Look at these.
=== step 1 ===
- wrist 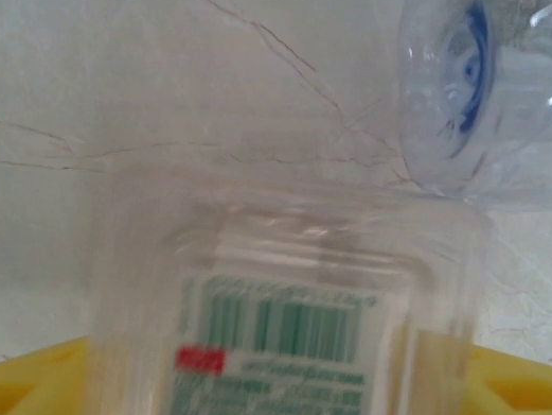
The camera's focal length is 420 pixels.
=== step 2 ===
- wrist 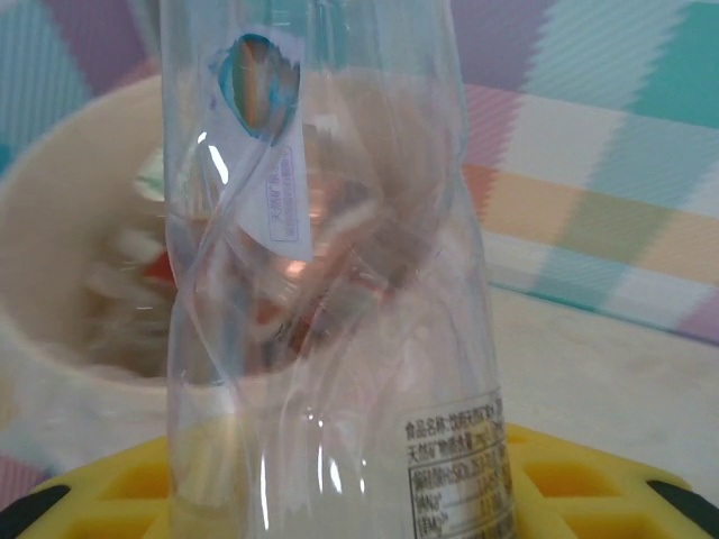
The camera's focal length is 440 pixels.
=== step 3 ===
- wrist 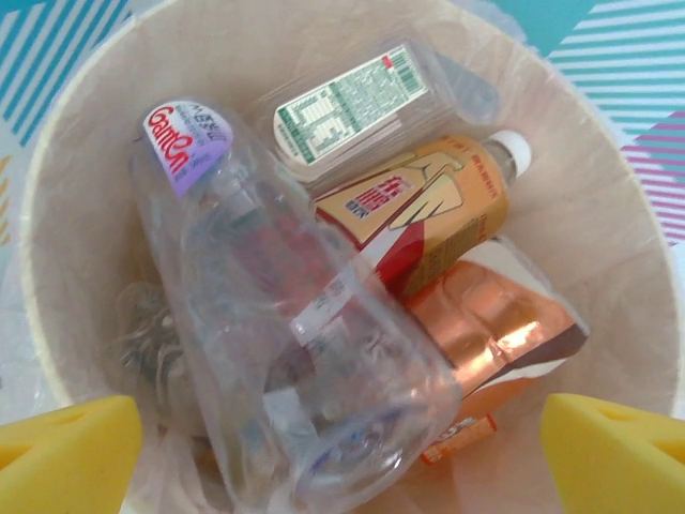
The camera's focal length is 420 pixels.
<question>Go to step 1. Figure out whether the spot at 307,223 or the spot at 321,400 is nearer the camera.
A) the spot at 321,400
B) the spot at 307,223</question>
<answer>A) the spot at 321,400</answer>
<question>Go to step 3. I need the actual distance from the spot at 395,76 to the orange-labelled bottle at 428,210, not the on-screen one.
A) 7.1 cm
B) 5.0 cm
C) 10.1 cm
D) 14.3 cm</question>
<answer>A) 7.1 cm</answer>
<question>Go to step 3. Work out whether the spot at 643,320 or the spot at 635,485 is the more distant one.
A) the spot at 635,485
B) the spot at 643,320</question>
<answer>B) the spot at 643,320</answer>
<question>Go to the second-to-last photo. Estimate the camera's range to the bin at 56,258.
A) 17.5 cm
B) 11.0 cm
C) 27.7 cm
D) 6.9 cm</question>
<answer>C) 27.7 cm</answer>
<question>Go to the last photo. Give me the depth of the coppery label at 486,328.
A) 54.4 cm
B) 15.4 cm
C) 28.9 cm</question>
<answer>B) 15.4 cm</answer>
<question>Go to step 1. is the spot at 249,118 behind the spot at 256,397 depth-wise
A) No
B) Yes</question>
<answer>B) Yes</answer>
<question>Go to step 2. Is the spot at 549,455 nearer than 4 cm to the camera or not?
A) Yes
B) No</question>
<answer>B) No</answer>
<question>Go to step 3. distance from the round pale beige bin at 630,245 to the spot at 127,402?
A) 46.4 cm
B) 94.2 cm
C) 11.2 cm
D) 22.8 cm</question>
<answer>D) 22.8 cm</answer>
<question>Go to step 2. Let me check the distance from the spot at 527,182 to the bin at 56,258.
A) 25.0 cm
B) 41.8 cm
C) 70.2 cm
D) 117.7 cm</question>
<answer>B) 41.8 cm</answer>
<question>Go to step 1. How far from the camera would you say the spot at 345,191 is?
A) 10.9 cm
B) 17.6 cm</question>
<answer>A) 10.9 cm</answer>
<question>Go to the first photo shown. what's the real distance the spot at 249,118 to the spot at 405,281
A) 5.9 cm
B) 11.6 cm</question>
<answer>A) 5.9 cm</answer>
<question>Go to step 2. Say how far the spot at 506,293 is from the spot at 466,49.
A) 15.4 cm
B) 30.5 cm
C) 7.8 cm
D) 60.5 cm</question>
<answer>B) 30.5 cm</answer>
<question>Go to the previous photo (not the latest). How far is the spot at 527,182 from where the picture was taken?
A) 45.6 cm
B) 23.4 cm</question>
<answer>A) 45.6 cm</answer>
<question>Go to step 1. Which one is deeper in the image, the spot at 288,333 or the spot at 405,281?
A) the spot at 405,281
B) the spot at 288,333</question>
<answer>A) the spot at 405,281</answer>
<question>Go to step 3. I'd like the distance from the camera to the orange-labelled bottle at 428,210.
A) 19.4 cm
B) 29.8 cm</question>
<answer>A) 19.4 cm</answer>
